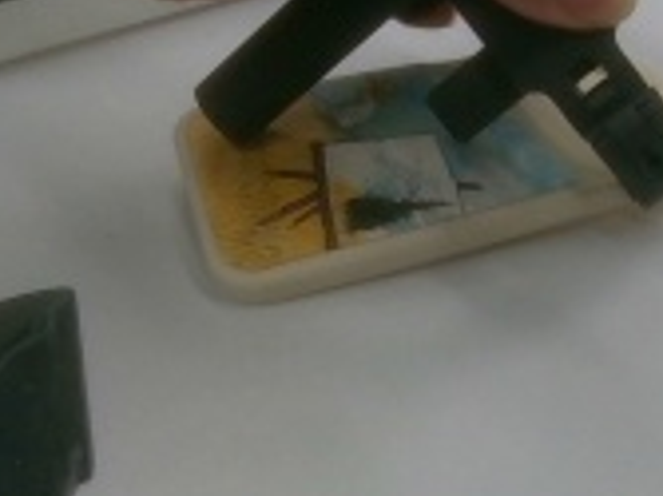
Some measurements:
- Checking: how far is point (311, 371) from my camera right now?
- Roughly 23.3 cm.
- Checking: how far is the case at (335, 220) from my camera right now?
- Roughly 26.1 cm.
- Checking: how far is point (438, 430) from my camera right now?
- Roughly 21.7 cm.
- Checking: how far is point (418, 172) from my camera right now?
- Roughly 27.6 cm.
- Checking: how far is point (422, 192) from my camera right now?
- Roughly 26.9 cm.
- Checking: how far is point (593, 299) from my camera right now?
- Roughly 24.9 cm.
